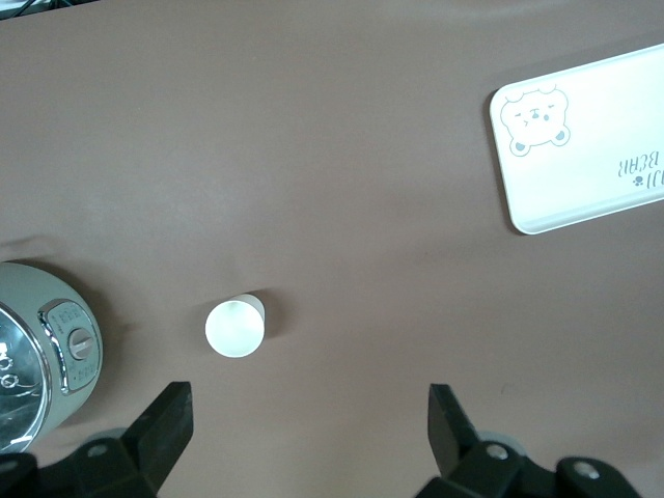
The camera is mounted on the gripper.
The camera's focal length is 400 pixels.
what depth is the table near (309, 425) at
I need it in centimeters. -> 63.7 centimeters
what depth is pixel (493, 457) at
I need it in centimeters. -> 10.8 centimeters
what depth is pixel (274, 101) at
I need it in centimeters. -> 56.8 centimeters
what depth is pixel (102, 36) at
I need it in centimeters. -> 54.7 centimeters
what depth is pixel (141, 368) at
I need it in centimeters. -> 61.3 centimeters
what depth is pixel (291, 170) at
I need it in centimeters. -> 58.2 centimeters
